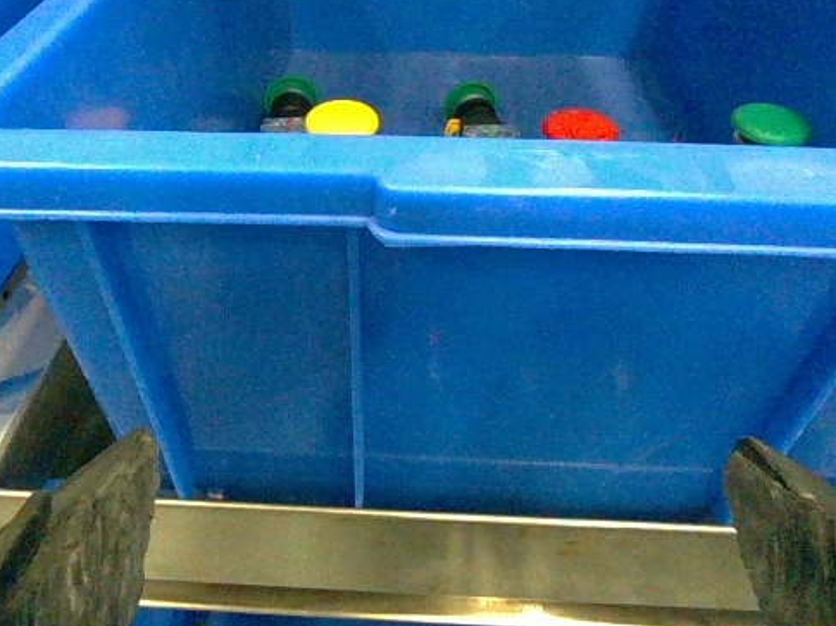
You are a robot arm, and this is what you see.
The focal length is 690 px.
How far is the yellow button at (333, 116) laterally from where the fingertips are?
left: 3.1 centimeters
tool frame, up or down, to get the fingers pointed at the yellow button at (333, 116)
down
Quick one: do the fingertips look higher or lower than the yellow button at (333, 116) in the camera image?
lower
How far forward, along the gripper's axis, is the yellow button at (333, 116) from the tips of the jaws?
about 34.9 centimeters
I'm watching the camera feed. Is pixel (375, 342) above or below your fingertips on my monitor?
above
